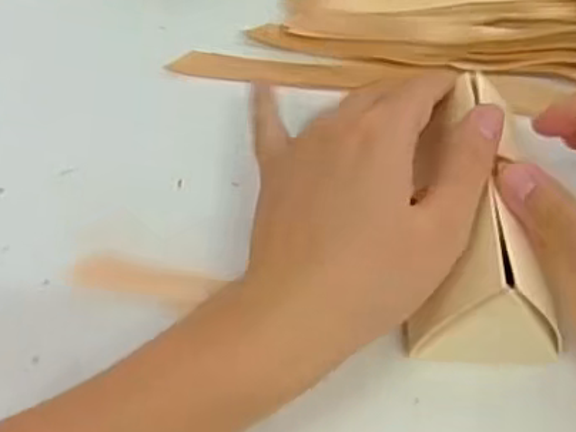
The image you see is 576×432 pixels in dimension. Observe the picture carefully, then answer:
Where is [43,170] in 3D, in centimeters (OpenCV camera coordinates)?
(-13.9, -2.6, 45.3)

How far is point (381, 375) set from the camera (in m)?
0.39

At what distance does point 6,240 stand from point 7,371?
0.245ft

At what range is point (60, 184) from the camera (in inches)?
17.65

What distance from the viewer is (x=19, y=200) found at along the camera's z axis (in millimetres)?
444

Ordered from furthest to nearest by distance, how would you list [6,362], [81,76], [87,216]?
[81,76] → [87,216] → [6,362]

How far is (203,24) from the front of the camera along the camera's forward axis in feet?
1.69

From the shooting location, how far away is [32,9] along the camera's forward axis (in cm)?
52.3

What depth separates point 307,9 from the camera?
0.52m

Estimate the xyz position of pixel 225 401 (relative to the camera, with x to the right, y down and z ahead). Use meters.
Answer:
(-0.025, 0.075, 0.332)

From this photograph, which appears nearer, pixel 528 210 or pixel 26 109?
pixel 528 210

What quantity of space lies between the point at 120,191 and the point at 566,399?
25.3 cm

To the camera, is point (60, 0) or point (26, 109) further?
point (60, 0)

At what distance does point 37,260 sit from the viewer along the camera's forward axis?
1.386 ft

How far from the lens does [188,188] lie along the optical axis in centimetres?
44.9

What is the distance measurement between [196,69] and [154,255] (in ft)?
0.43

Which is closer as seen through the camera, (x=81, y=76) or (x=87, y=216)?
(x=87, y=216)

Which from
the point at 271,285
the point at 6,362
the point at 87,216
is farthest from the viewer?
the point at 87,216

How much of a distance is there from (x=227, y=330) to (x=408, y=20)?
27.1cm

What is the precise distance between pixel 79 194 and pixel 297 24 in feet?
0.58

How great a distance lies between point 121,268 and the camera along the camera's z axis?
16.68 inches

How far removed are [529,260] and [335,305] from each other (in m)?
0.10

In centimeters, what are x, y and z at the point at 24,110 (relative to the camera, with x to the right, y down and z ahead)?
(-15.8, -6.3, 47.6)
